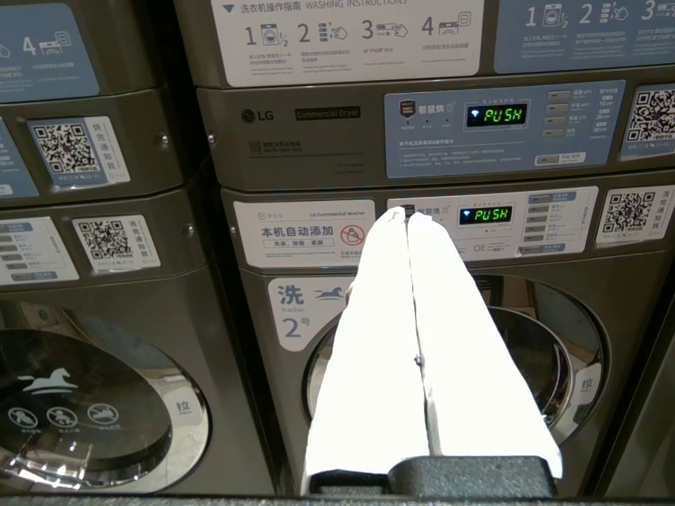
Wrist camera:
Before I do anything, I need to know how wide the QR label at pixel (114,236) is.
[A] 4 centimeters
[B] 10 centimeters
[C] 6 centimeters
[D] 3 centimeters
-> [B]
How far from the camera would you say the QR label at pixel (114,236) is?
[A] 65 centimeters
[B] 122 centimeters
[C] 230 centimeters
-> [A]
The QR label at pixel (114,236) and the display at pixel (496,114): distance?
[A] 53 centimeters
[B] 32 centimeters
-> [A]
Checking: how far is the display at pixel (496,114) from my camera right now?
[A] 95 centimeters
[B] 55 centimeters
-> [B]
